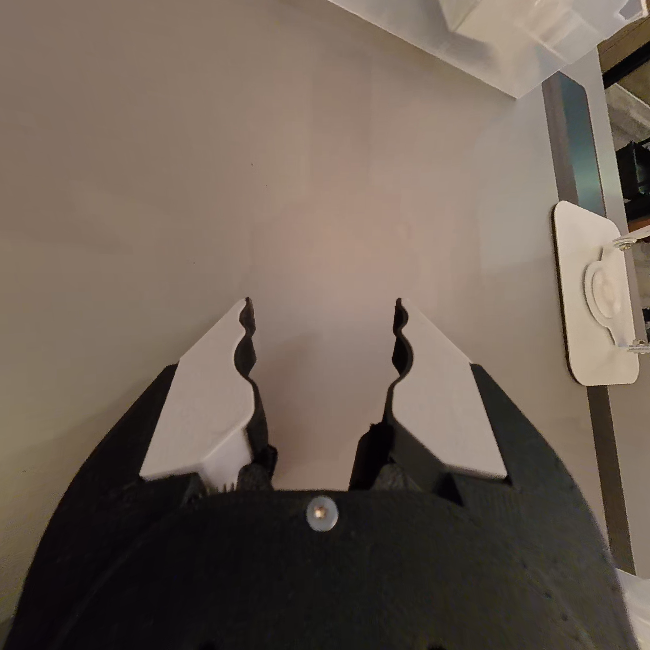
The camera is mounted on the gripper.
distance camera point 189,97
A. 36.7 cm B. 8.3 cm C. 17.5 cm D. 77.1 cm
C.
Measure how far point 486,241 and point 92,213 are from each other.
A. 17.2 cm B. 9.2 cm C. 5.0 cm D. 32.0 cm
D.
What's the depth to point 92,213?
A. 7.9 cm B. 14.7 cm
B.
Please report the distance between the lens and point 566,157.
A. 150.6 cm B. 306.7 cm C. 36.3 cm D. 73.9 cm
C.
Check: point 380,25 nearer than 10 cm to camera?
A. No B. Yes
A.
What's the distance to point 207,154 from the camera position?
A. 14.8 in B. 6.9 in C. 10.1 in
B.
